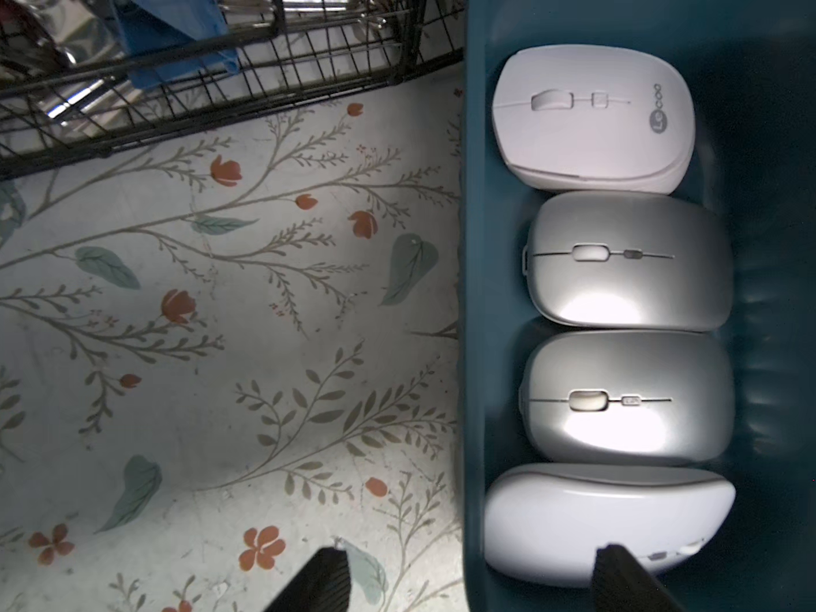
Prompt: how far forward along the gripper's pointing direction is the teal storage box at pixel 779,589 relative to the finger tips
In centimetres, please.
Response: About 3.4 cm.

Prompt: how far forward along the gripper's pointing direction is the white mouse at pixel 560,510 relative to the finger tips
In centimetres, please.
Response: About 4.3 cm.

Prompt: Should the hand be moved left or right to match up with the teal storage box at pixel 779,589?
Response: Right, as far as I can tell.

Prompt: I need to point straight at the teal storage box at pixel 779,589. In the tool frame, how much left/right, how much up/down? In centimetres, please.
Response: The gripper should go 12.6 cm to the right and 6.3 cm down.

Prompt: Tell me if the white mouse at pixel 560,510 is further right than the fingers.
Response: yes

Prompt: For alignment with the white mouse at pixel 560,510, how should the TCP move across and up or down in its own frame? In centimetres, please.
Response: The alignment correction needed for the white mouse at pixel 560,510 in the gripper frame is 3.6 cm to the right and 3.1 cm down.

